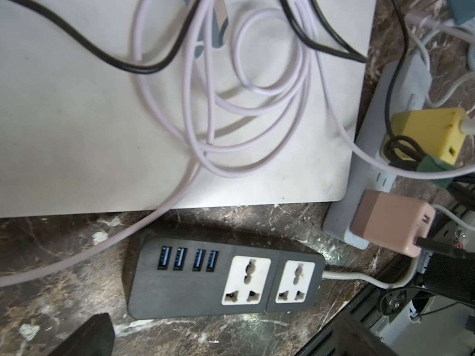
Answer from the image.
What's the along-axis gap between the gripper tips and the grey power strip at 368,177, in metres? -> Around 0.137 metres to go.
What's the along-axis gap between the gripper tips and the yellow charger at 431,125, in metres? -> Around 0.126 metres to go.
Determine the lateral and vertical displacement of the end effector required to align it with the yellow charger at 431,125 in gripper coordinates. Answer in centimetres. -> It's 17.1 centimetres to the right and 5.4 centimetres up.
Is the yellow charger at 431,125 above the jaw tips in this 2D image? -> Yes.
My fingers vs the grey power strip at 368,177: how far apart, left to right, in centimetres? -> Close to 14.0 centimetres to the right.
